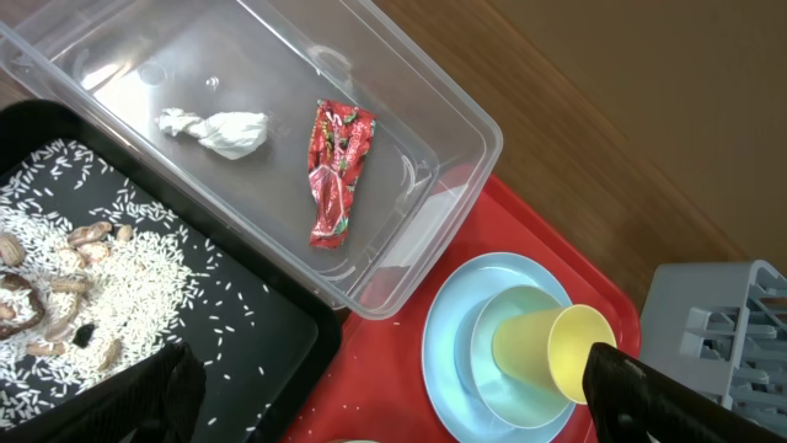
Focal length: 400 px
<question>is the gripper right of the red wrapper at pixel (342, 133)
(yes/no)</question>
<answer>Yes.</answer>
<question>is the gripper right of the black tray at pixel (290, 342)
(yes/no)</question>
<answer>Yes.</answer>
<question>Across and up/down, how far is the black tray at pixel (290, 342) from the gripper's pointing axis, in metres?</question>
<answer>You'd move 0.083 m to the left and 0.155 m down.</answer>
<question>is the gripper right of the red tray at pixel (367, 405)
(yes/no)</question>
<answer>Yes.</answer>
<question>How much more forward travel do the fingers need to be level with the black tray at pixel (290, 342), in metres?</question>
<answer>Around 0.173 m to go.</answer>
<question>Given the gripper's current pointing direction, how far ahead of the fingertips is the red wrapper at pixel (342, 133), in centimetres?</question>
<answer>Close to 28.6 cm.</answer>
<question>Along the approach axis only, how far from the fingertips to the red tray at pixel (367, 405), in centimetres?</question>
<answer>Something like 16.0 cm.</answer>
